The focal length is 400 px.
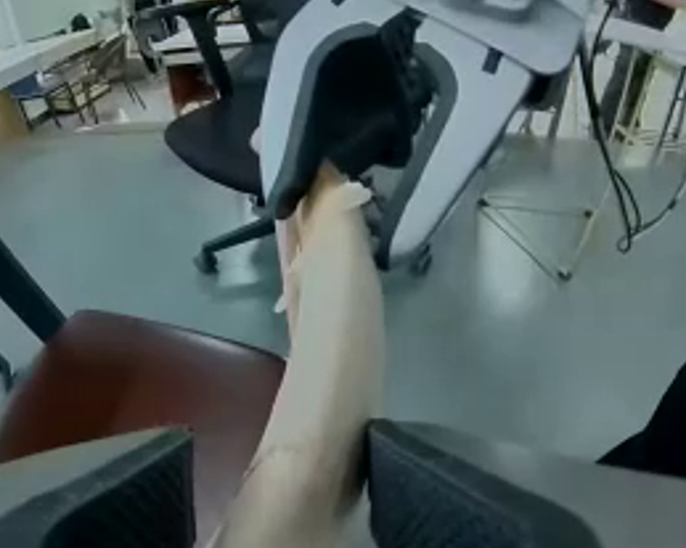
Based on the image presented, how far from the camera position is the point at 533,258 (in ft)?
3.983

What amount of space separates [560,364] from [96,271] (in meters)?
1.383

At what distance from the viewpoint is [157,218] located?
1.383m

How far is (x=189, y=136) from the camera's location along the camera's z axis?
872 millimetres

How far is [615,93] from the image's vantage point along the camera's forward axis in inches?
79.73

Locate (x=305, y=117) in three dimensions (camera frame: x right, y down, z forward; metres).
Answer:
(-0.015, -0.068, 0.165)

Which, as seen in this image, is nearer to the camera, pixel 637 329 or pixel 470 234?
pixel 637 329

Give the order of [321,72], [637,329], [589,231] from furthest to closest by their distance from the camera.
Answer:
[589,231], [637,329], [321,72]

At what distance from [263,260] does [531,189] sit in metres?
1.065

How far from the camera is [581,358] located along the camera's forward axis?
0.948 m

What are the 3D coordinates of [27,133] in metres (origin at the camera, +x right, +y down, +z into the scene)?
(-2.461, -1.095, 2.418)

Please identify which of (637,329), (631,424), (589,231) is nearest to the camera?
(631,424)

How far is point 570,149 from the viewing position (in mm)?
1762

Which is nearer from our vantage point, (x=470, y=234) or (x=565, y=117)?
(x=470, y=234)

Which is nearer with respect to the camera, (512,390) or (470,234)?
(512,390)

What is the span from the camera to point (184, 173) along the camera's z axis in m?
1.640

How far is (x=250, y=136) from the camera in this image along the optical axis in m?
0.853

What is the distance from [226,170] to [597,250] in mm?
1184

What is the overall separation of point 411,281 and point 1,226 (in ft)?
5.568

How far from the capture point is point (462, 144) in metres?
0.144

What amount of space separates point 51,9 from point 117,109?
148.9 centimetres

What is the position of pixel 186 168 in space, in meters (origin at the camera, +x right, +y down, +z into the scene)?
(-0.707, -0.484, 1.674)

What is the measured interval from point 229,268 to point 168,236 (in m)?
0.309
